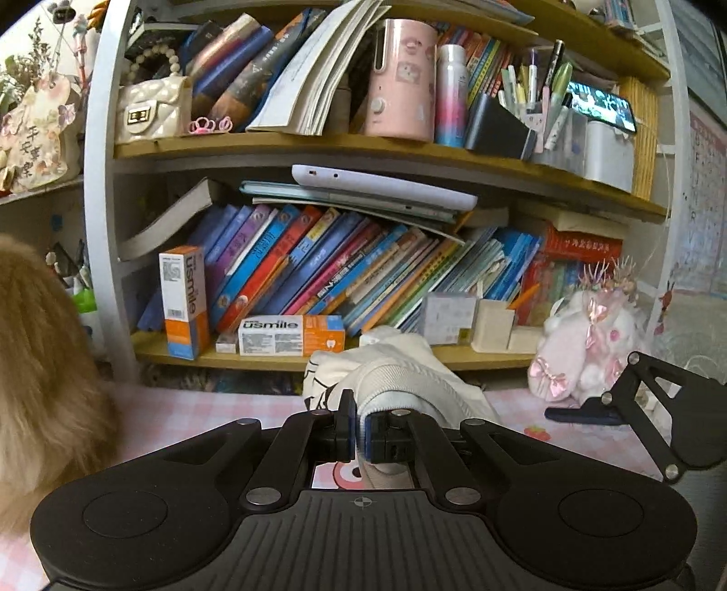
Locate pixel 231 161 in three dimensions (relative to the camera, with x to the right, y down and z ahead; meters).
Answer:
(-0.190, -0.196, 0.441)

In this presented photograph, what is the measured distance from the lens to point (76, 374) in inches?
9.46

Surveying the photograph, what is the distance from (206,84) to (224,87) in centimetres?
2.6

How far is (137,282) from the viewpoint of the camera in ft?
1.413

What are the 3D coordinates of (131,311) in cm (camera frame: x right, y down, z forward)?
(-35.0, 2.0, 43.0)

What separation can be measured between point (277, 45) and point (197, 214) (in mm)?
261

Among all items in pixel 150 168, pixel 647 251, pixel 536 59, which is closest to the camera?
pixel 536 59

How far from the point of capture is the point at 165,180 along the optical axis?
485 mm

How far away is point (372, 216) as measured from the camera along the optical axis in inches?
17.69

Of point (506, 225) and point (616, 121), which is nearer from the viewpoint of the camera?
point (616, 121)

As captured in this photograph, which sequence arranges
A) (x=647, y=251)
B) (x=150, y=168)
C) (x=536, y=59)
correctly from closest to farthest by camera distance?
1. (x=536, y=59)
2. (x=150, y=168)
3. (x=647, y=251)

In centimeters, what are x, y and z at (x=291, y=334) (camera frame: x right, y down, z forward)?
(-9.3, 4.9, 43.4)

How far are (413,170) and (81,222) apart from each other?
70.0cm

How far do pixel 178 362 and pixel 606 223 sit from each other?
72.9cm

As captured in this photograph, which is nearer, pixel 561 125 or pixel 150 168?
pixel 561 125

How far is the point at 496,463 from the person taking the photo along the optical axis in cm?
7.0

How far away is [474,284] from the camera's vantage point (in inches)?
19.72

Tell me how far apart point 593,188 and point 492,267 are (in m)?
0.206

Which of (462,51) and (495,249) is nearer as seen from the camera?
(462,51)

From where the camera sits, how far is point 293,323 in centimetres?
44.9

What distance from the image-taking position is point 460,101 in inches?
14.54

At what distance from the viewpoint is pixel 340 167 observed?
1.429 feet

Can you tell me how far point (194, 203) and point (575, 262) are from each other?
1.967ft
